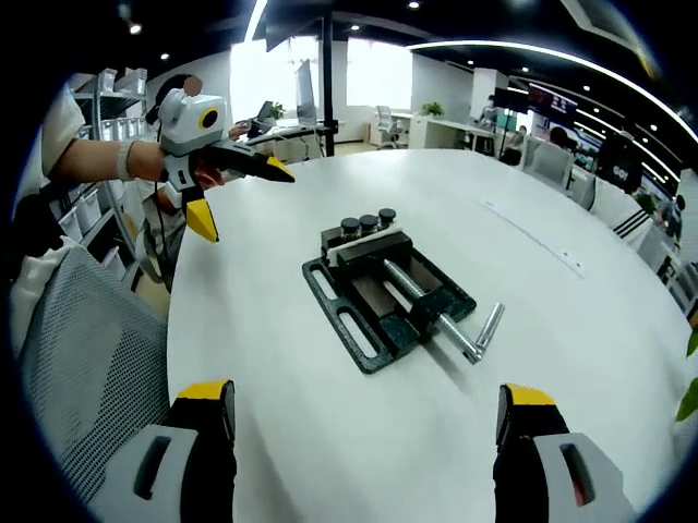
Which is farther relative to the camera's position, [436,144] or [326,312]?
[436,144]

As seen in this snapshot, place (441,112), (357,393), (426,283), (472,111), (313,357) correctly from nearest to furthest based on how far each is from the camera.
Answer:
(357,393) → (313,357) → (426,283) → (441,112) → (472,111)

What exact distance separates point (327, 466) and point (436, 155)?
925 mm

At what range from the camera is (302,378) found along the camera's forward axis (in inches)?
6.70

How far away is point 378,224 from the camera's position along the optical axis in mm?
242

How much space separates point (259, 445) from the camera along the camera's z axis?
0.411ft

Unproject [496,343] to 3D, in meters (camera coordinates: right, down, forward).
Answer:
(0.133, 0.065, 0.191)

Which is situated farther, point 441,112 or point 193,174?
point 441,112

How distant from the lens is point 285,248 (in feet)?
0.98

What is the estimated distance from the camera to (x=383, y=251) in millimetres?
226

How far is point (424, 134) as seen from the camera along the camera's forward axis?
335.0 cm

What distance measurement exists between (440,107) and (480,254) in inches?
188.13

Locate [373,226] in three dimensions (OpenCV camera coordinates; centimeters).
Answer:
(1.4, -5.2, 23.2)

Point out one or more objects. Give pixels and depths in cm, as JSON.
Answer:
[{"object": "vise", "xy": [393, 288], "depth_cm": 21.8}]

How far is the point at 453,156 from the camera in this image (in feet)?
2.55

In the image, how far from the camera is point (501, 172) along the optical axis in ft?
2.23

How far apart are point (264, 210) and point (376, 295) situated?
30.3 cm

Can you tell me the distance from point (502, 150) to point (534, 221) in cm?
380.7
